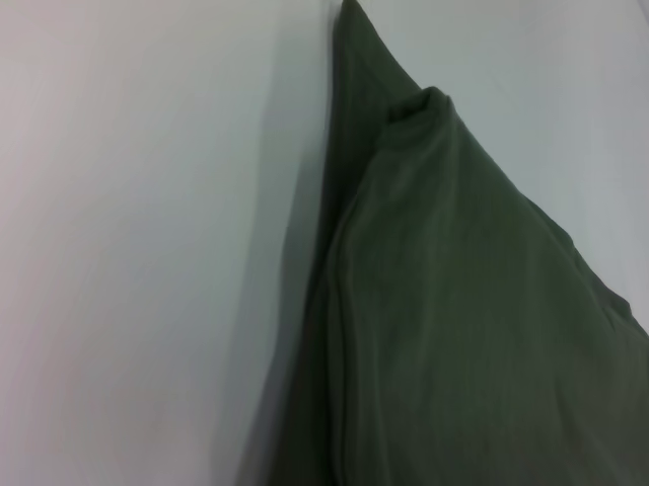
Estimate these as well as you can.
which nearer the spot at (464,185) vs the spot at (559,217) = spot at (464,185)
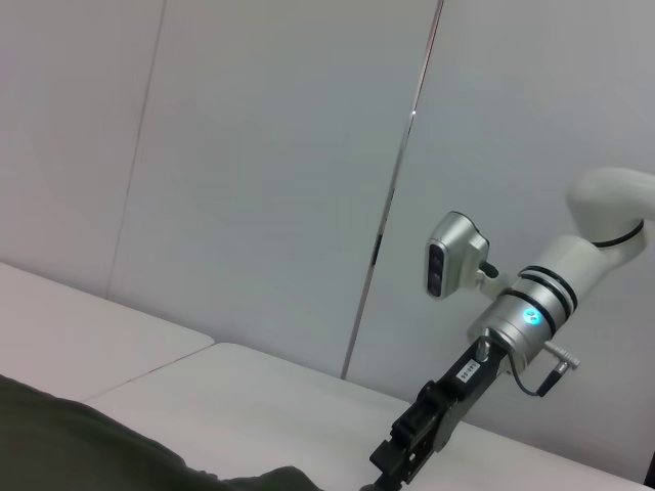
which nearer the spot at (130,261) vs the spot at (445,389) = spot at (445,389)
